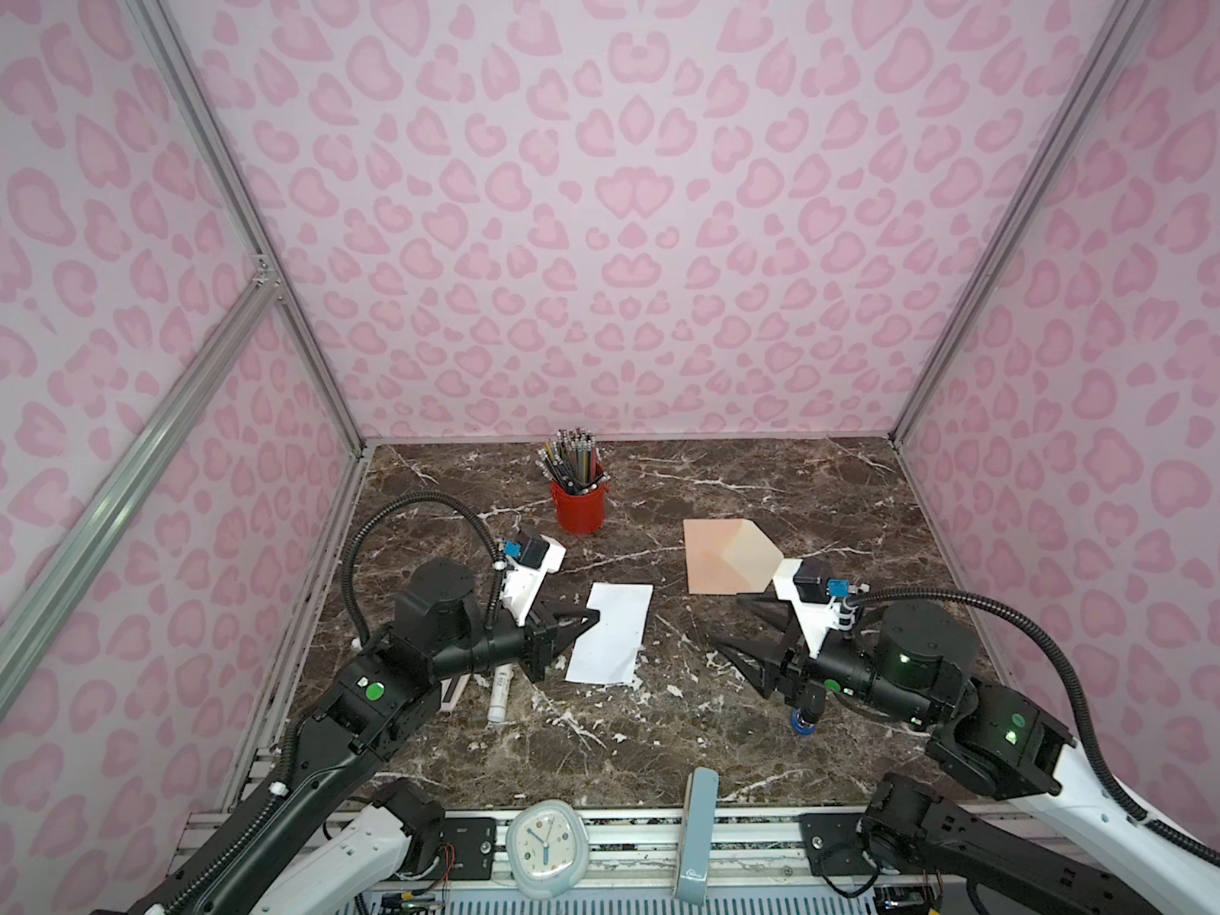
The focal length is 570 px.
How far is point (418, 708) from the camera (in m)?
0.501
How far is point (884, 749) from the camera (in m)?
0.829
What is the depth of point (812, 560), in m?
1.038
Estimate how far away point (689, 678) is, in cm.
89.7
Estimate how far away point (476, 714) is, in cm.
86.4
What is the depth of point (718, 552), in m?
1.052
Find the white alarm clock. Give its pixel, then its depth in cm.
(548, 842), 72.8 cm
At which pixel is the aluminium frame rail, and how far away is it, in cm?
(624, 849), 75.9 cm
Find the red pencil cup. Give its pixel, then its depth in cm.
(579, 519), 107.9 cm
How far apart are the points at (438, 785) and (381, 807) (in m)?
0.171
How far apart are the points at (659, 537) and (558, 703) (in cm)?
35.3
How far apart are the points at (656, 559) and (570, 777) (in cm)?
39.1
